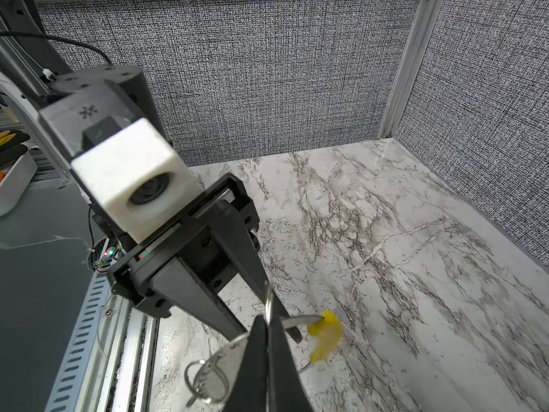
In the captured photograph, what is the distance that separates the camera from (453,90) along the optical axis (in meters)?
0.595

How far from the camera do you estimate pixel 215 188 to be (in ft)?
0.546

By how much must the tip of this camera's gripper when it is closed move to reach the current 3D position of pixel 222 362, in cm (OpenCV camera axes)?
(-2.3, 2.6, 2.1)

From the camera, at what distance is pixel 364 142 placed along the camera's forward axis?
76.6 centimetres

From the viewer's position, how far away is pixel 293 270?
0.450m

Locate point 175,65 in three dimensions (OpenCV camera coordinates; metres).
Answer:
(-0.254, -0.336, 0.571)

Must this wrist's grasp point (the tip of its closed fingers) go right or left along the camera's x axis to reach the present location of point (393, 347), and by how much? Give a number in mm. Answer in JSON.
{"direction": "right", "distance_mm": 184}

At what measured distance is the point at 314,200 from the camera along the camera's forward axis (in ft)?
1.899

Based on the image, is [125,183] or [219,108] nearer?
[125,183]

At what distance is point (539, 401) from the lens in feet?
1.054

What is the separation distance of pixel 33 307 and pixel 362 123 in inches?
37.07

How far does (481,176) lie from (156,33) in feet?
2.760

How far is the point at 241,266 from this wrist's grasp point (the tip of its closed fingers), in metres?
0.048

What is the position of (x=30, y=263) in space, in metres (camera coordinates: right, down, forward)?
(-0.495, 0.109, 0.459)

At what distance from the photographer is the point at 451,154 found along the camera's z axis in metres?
0.628

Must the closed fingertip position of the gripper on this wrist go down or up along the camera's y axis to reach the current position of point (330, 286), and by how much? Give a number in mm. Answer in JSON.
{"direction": "down", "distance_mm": 90}

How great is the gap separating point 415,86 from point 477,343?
64.9cm

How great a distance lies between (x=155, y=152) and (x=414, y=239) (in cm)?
54.1

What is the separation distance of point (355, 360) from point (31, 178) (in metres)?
0.895

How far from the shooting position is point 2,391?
1.061 feet

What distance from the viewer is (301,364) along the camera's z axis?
34.7 centimetres

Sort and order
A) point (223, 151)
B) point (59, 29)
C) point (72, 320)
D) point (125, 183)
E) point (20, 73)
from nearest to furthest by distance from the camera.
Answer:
point (125, 183) → point (20, 73) → point (72, 320) → point (59, 29) → point (223, 151)

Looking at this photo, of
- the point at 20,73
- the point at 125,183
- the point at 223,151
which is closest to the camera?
the point at 125,183

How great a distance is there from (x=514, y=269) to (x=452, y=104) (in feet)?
1.292

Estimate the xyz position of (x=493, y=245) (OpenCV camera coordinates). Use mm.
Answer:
(448, 76, 485)

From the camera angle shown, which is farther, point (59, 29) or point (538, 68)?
point (59, 29)

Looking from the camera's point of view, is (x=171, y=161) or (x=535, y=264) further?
(x=535, y=264)
